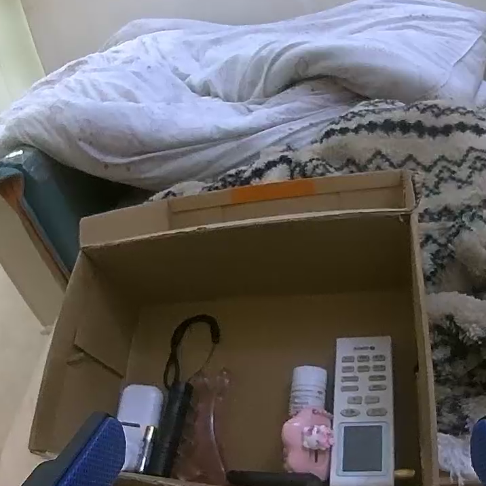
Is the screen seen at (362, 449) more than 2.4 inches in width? No.
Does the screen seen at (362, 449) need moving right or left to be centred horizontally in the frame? Left.
